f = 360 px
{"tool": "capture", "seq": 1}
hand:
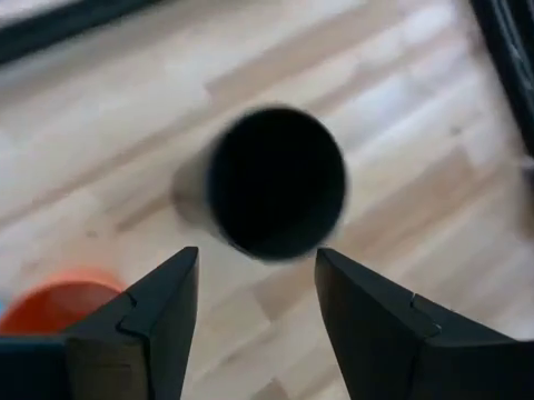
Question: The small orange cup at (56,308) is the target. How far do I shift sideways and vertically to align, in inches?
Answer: left by 3.6 inches / down by 1.9 inches

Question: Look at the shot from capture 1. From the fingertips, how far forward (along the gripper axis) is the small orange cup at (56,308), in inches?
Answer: 1.8 inches

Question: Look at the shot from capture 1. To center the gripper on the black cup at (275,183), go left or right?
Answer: right

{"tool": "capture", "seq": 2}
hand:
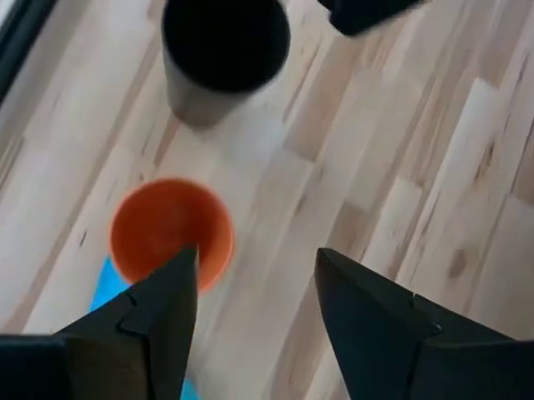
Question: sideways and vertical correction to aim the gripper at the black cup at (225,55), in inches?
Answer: left by 0.6 inches / up by 2.7 inches

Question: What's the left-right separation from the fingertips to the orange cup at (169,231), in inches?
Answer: left by 2.5 inches

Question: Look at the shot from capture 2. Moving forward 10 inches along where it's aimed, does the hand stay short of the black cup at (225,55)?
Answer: nope

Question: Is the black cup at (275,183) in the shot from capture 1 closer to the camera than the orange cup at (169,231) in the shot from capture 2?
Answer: yep

